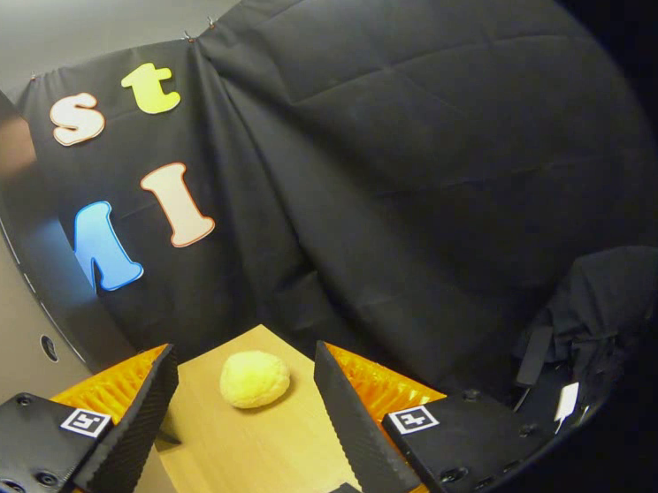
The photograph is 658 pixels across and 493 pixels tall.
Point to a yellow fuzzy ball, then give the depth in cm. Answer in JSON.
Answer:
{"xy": [254, 379], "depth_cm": 51.2}

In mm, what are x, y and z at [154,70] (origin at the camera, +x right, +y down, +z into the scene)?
(-638, -824, 760)

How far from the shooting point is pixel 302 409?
1.685 feet

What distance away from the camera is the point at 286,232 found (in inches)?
36.22

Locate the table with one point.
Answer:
(242, 456)

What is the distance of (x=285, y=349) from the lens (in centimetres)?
73.1

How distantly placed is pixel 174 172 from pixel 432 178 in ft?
2.576

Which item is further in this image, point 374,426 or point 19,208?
point 19,208

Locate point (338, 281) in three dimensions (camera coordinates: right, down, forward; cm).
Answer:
(3.2, 12.1, 86.5)

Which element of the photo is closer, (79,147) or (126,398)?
(126,398)

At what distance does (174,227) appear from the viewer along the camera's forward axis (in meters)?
0.793

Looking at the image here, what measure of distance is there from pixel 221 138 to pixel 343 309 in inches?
31.36

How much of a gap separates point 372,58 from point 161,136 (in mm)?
750

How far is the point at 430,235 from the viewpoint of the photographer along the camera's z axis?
67.8 centimetres

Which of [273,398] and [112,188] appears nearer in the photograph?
[273,398]

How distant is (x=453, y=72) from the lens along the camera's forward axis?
47.0cm

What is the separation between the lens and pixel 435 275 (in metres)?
0.714

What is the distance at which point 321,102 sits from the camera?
666mm

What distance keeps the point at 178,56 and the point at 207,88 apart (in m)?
0.279
